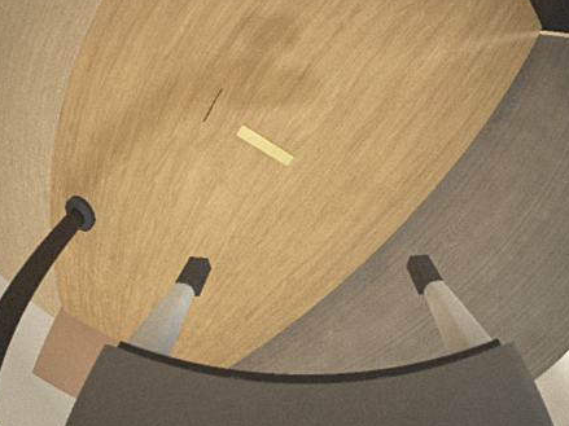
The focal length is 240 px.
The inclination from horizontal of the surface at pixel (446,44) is 0°.
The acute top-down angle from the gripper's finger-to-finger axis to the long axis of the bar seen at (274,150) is 38°.
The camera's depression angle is 56°.
